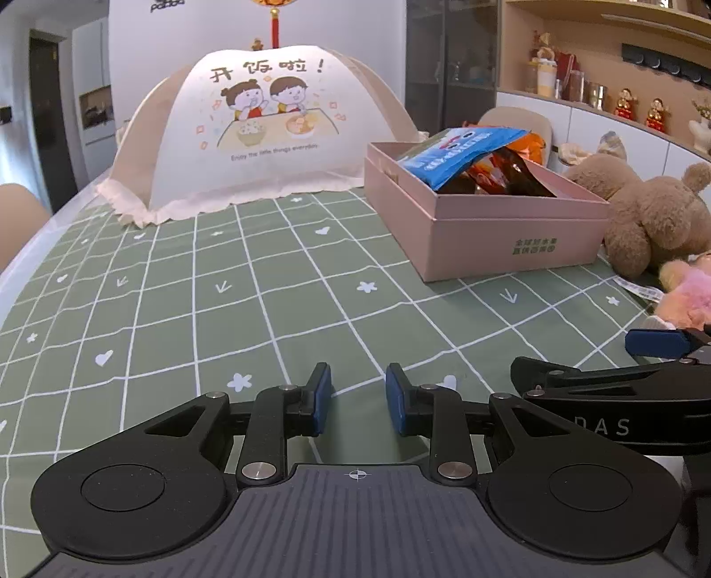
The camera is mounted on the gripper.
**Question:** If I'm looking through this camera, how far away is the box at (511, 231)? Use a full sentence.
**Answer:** The distance between the camera and the box at (511, 231) comes out to 23.0 centimeters.

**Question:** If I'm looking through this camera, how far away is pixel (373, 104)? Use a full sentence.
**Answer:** The distance between the camera and pixel (373, 104) comes out to 43.9 centimeters.

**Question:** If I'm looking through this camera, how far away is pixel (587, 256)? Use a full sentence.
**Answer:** The distance between the camera and pixel (587, 256) comes out to 26.8 centimeters.

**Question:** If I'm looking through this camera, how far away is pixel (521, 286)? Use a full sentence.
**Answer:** The distance between the camera and pixel (521, 286) comes out to 24.0 centimeters.

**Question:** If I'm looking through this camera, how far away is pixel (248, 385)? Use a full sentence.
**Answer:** The distance between the camera and pixel (248, 385) comes out to 16.6 centimeters.

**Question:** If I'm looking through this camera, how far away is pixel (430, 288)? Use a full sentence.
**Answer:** The distance between the camera and pixel (430, 288) comes out to 23.9 centimeters.

